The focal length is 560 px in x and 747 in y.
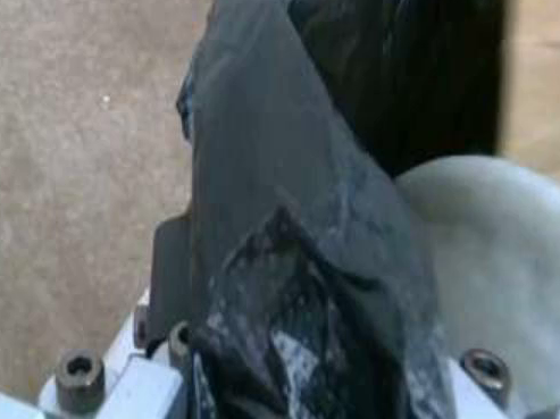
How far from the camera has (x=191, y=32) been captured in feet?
2.119

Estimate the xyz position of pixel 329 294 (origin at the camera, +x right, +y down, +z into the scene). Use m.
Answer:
(0.007, 0.009, 0.082)

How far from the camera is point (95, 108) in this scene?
0.535 meters

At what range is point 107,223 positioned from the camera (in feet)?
1.615

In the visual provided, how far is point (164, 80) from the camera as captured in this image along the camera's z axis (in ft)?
1.956

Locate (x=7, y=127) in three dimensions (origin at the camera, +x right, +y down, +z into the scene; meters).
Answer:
(-0.251, -0.057, 0.475)

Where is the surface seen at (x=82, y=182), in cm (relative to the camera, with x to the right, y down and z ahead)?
(-18.6, -1.9, 49.5)

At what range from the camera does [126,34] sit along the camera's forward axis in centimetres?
59.4

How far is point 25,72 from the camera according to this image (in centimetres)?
50.7

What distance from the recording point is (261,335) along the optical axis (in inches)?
3.23

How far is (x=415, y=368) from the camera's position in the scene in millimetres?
78

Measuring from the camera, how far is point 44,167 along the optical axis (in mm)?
479
